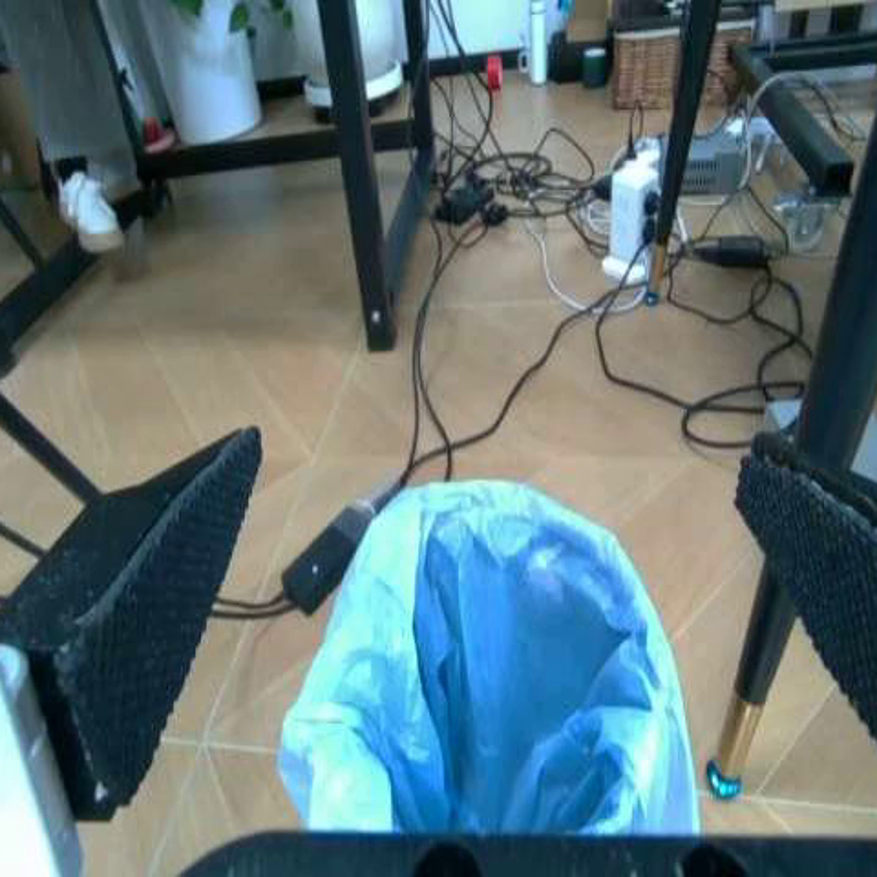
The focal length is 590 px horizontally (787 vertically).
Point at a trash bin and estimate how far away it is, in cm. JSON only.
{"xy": [492, 689], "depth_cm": 49.6}
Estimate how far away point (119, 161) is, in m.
1.53
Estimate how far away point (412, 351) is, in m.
1.14
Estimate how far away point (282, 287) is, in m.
1.38
